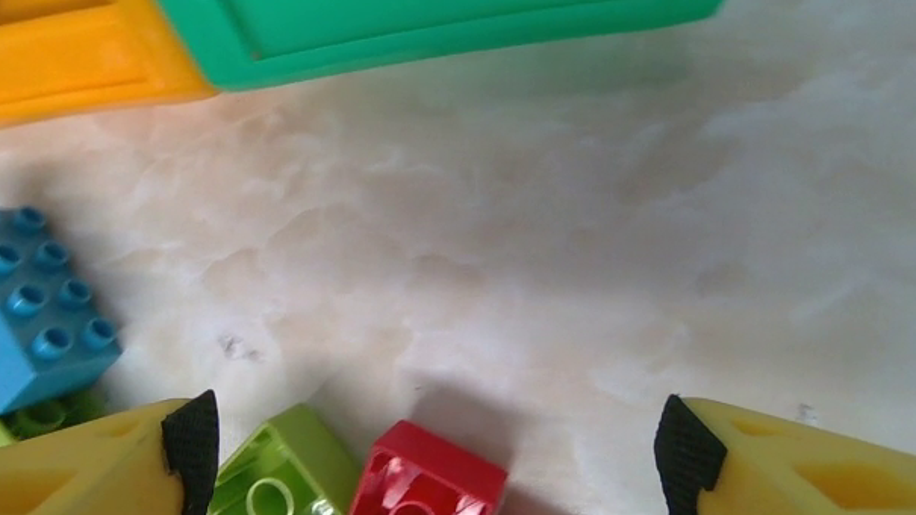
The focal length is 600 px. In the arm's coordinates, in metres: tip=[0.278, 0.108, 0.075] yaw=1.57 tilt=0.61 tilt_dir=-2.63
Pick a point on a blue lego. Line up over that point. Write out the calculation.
Blue lego: at (35, 340)
Spot straight below the gripper: (515, 355)
Error right in the picture ~ -0.135 m
Error up in the picture ~ 0.002 m
Picture right, in the arm's axes = (cos(yaw), sin(yaw)) = (cos(1.57), sin(1.57)) = (0.001, 1.000)
Picture up, in the arm's axes = (-sin(yaw), cos(yaw)) = (-1.000, 0.001)
Move = error right * picture right + error up * picture up = -0.135 * (0.001, 1.000) + 0.002 * (-1.000, 0.001) = (-0.002, -0.135) m
New position = tip + move = (0.278, 0.108) + (-0.002, -0.135) = (0.276, -0.027) m
Length of the move = sqrt((-0.002)**2 + (-0.135)**2) = 0.135 m
Already lined up (within 0.02 m)? 0.135 >= 0.02, so no
